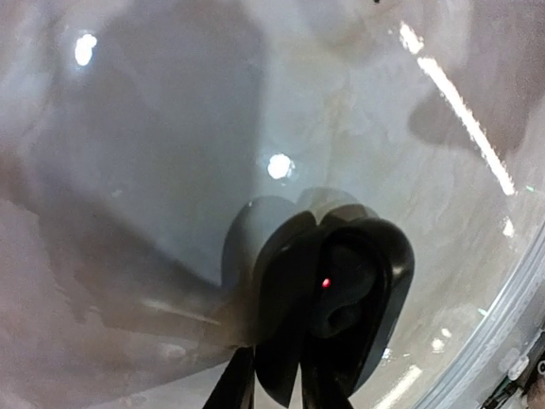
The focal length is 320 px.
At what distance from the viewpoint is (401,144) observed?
9.4cm

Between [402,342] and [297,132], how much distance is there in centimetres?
13.0

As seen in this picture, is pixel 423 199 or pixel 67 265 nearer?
pixel 67 265

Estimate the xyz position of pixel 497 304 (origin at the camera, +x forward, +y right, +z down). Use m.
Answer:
(0.205, 0.178, 0.081)

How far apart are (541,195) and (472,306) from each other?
0.304 ft

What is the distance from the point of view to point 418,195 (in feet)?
0.351

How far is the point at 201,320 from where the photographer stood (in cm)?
8.9

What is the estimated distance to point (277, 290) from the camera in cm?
7.7

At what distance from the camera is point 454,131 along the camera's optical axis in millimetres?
103

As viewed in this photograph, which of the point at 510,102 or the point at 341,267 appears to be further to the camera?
the point at 510,102

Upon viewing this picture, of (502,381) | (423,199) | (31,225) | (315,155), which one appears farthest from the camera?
(502,381)

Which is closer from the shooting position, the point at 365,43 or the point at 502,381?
the point at 365,43

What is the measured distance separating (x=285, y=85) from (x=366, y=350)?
0.240 ft

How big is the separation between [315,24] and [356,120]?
29mm

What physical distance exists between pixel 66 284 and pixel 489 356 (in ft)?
1.245

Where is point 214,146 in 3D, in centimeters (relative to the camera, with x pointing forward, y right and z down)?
(7.1, -1.3, -1.3)

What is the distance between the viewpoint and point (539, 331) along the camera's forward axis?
1.444ft

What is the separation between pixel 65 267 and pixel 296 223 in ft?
0.204

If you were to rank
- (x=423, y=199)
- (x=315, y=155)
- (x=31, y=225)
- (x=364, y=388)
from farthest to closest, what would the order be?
(x=364, y=388), (x=423, y=199), (x=315, y=155), (x=31, y=225)

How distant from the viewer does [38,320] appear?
0.068 metres

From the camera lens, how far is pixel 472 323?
0.192 meters

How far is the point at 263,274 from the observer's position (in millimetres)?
82

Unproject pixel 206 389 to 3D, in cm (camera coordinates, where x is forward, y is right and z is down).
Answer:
(10.2, -2.4, 6.7)
